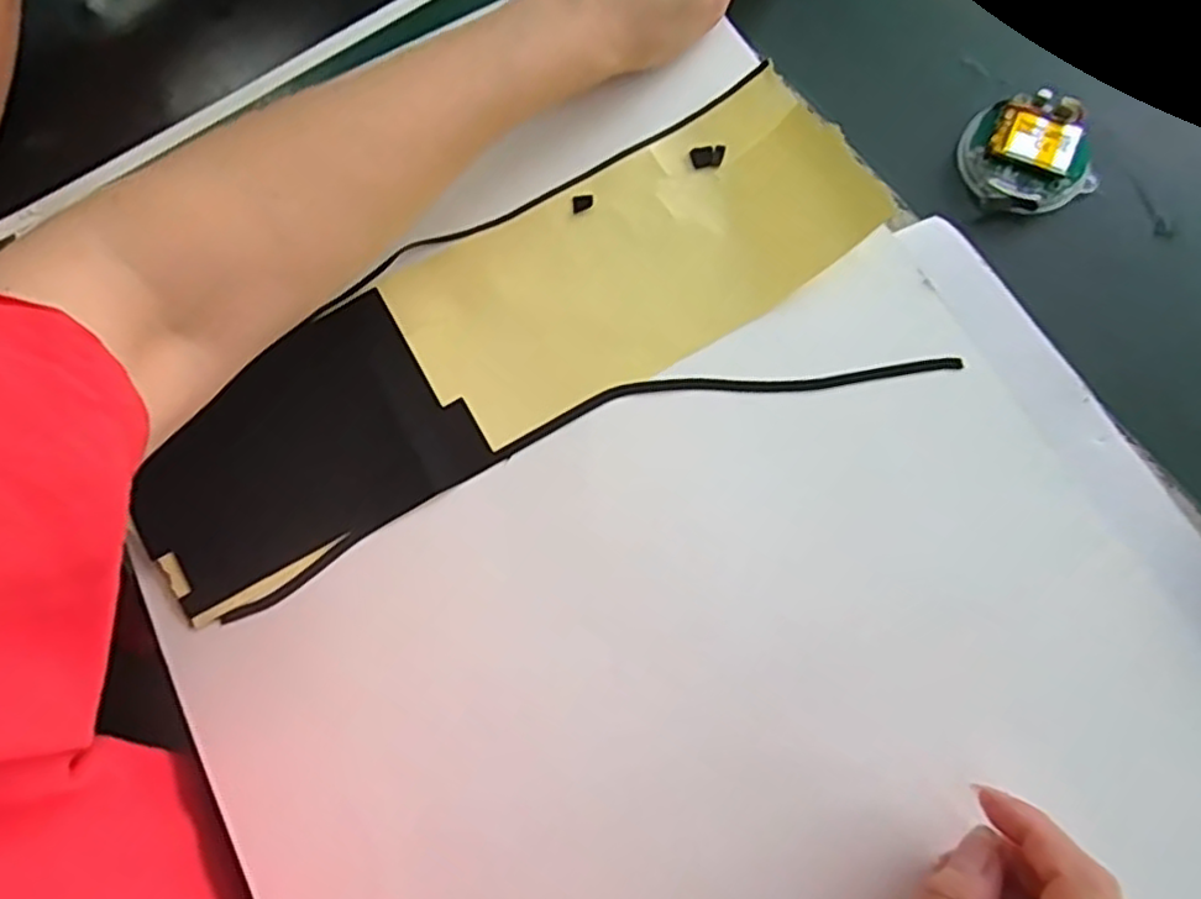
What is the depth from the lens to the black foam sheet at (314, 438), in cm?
33.7
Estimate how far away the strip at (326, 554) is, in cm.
33.7
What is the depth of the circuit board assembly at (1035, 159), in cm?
37.5
